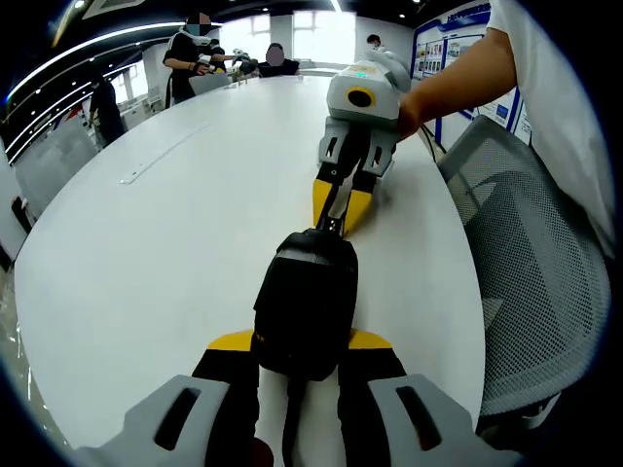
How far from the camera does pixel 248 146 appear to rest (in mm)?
354

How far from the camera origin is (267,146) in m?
0.352

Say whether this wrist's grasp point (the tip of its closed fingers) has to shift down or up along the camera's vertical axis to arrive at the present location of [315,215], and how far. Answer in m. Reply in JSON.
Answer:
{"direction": "up", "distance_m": 0.081}

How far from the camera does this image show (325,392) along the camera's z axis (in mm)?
116

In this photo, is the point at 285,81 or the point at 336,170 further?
the point at 285,81

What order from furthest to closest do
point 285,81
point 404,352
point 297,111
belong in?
point 285,81
point 297,111
point 404,352

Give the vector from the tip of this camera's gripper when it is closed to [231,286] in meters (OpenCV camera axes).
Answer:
(-0.071, -0.014, 0.055)

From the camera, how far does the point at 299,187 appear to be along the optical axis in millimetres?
266

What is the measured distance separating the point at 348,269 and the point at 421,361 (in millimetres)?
125

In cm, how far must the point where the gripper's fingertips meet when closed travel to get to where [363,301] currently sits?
6.7

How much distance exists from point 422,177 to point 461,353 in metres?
0.280

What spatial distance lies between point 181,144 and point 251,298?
433 mm

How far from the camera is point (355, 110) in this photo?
0.564ft

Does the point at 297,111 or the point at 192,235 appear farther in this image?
the point at 297,111

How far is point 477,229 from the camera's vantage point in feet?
0.759

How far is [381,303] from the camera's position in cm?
16.4

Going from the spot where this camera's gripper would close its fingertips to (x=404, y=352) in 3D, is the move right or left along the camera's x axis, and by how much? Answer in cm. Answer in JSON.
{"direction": "right", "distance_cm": 7.5}

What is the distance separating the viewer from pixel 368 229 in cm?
22.0

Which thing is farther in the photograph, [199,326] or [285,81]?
[285,81]

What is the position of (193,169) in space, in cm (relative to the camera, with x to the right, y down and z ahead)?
(-19.7, -11.5, 30.2)

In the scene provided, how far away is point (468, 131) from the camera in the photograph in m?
0.260

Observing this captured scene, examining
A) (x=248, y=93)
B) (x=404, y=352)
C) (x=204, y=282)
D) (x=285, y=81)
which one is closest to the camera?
(x=404, y=352)

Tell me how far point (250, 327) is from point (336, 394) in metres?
0.084

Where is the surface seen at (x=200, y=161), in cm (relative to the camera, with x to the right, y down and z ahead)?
(-19.5, -13.6, 32.0)

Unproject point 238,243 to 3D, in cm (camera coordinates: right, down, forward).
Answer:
(-7.1, 0.7, 20.2)

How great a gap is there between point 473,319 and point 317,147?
1.162ft

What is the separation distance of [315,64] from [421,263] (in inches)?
211.55
